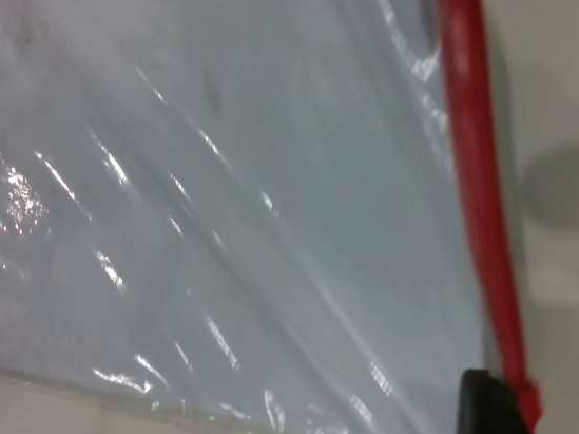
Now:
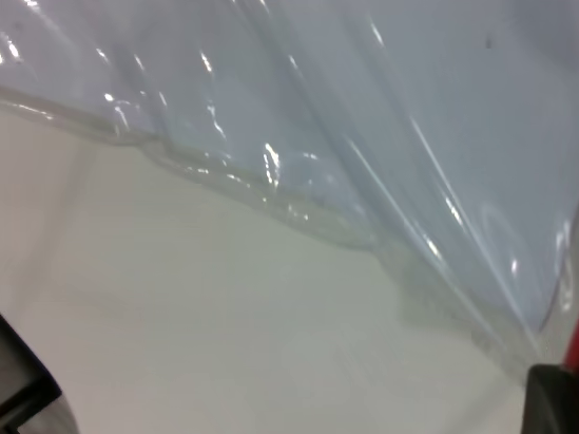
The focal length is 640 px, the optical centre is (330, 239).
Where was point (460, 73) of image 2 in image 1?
[420, 387]
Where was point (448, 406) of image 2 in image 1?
out of view
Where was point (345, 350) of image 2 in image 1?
out of view
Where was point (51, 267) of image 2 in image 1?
out of view
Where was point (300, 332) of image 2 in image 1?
out of view
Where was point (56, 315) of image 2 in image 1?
out of view
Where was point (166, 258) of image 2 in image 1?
out of view
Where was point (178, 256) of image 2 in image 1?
out of view
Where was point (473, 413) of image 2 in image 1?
out of view
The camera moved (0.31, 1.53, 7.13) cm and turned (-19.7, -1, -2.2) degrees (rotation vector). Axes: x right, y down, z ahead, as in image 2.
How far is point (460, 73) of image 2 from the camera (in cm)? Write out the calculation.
Match in image 1: (420, 387)
Lens distortion: small
Without the rotation = (420, 387) rotated by (19.7, 1, 2.2) degrees = (428, 168)
Disparity in y = 168 - 73 = 95 px
Pixels from centre = 168 - 239 = -71 px
Depth = (focal length × move down - pixels from centre × move ahead) / disparity = (640 × 1.53 - (-71) × 7.13) / 95 = (979.2 - (-506.23)) / 95 = 1485.43 / 95 = 15.6 cm
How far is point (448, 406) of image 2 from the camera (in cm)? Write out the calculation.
Match in image 1: out of view, so can't triangulate
Estimated depth ≈ 19.7 cm
